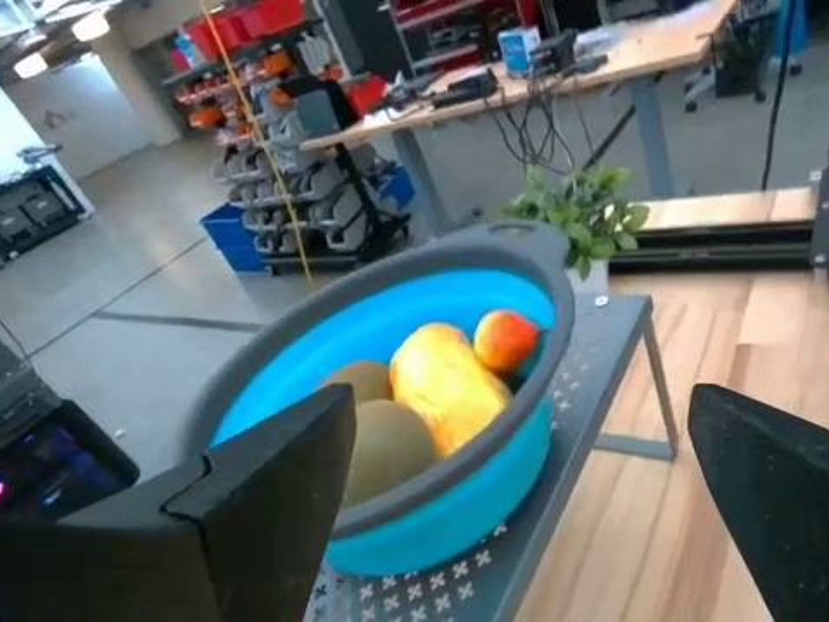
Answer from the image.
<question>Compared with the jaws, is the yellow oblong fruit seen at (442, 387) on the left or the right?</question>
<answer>From what I can see, left.</answer>
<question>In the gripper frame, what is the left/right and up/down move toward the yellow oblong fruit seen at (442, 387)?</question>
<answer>The gripper should go 1.0in left and 2.7in down.</answer>
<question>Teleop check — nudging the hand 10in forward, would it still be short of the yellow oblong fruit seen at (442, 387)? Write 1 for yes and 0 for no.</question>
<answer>0</answer>
